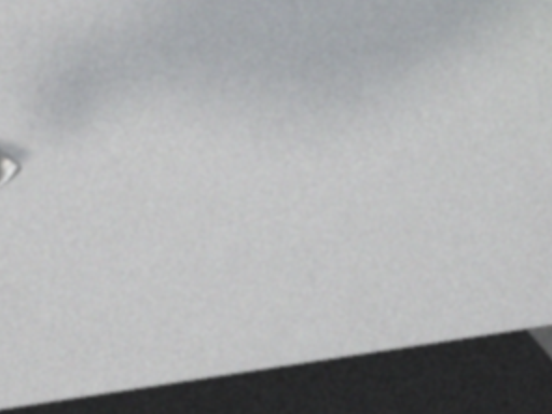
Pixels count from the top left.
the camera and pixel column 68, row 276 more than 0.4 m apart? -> no
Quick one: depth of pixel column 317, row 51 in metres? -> 0.196 m
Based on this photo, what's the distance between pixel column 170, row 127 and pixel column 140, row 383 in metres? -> 0.078 m
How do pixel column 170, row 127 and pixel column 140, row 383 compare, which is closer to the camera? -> pixel column 170, row 127
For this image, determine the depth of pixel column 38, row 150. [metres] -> 0.182 m
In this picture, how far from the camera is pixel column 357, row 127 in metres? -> 0.214 m
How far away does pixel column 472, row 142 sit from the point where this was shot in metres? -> 0.233 m
